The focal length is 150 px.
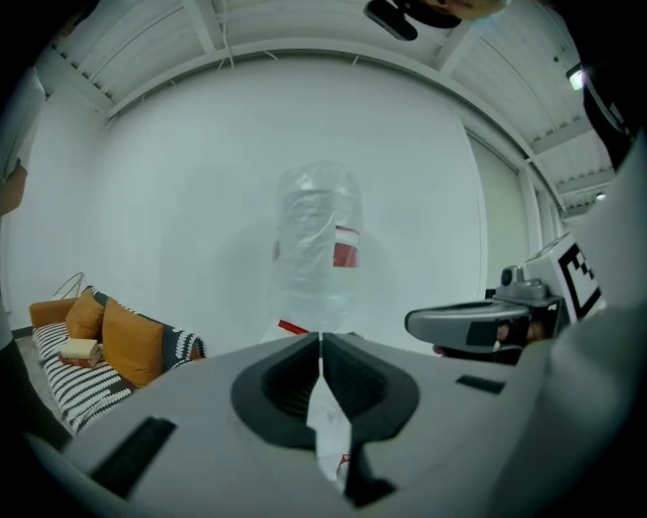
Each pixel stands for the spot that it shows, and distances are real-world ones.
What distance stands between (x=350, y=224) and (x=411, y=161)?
0.725 m

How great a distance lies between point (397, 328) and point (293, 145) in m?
1.035

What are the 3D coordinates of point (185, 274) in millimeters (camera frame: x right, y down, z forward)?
(-666, 78, 588)

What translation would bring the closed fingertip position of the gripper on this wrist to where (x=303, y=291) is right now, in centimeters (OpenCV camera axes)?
(-5.2, 2.2, 23.0)

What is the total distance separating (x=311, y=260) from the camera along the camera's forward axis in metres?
0.340

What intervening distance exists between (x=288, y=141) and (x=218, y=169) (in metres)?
0.386

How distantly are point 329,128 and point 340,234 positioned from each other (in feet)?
2.382

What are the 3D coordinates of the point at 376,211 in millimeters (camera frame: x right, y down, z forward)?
(247, -217, 671)

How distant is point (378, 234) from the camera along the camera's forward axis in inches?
26.14

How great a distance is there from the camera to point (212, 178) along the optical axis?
2.032 ft

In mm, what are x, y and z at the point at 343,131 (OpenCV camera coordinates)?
(108, -698, 688)

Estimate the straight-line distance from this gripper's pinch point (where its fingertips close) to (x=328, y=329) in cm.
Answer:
27.8

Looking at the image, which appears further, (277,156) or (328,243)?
(277,156)

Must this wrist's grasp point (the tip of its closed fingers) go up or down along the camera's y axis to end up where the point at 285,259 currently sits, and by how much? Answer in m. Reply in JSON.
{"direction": "up", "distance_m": 0.051}

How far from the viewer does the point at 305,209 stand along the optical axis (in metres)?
0.344

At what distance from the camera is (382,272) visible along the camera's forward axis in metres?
0.653

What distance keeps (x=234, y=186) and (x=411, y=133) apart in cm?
109.6

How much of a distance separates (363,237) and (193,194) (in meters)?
0.872

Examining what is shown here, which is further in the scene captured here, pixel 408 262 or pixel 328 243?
pixel 408 262

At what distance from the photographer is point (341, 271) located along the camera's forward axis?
0.356 meters

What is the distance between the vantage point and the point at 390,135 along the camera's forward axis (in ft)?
2.335

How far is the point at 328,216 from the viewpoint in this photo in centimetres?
34.6

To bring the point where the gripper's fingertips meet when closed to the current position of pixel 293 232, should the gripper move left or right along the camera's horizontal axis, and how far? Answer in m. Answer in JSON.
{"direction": "left", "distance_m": 0.077}

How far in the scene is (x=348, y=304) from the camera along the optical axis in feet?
1.261

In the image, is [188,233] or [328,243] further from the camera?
[188,233]
